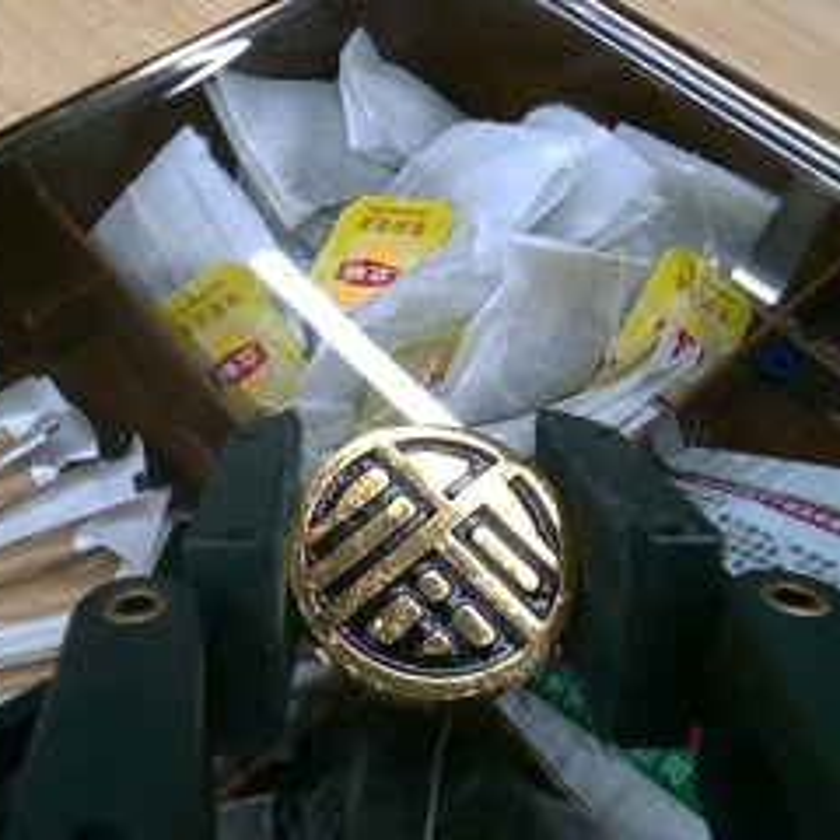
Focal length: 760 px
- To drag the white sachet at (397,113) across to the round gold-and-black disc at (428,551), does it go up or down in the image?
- down
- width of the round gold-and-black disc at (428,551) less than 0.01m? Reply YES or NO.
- NO
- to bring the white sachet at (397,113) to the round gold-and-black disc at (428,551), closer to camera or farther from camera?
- closer
